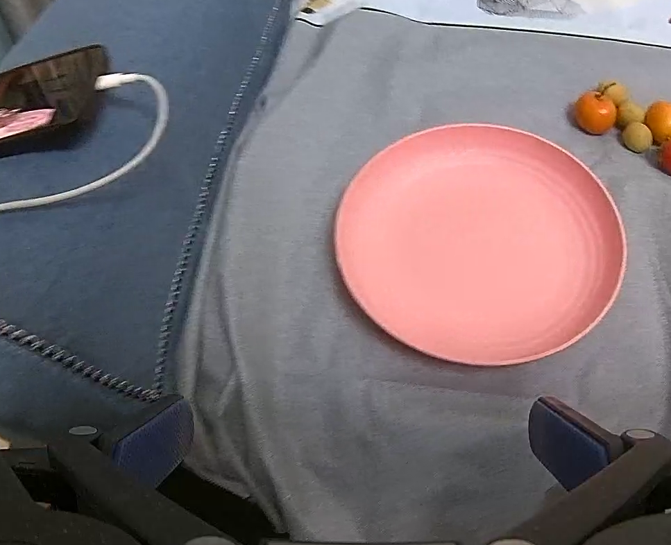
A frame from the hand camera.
Input: Is pixel (247,366) less than 20 in away from where the picture was taken?
Output: yep
Input: I need to know which of pixel (217,394) and pixel (9,357) is farther from the camera. Answer in a sentence.
Output: That would be pixel (217,394).
Input: Is pixel (329,340) out past 28 in from the camera?
Output: nope
Input: Give me the depth of pixel (403,123). Answer in a sentence.
Output: The depth is 16.8 in.
Input: Can you estimate how far pixel (403,123) is from pixel (217,394)? Tell me briefly.
Output: Close to 10.6 in.
